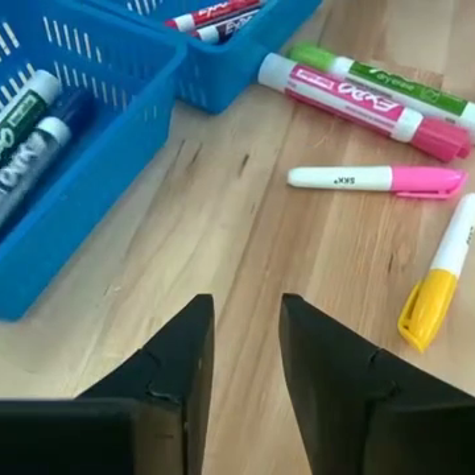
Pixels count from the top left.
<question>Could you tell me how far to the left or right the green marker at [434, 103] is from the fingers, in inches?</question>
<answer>My estimate is 4.3 inches right.</answer>
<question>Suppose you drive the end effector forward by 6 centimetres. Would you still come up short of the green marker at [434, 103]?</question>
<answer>yes</answer>
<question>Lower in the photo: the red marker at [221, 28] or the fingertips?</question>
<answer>In the photo, the fingertips appear lower than the red marker at [221, 28].</answer>
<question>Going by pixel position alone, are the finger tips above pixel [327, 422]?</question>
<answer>Yes.</answer>
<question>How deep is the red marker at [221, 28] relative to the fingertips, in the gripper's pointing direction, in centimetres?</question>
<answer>About 20.7 centimetres, forward only.</answer>
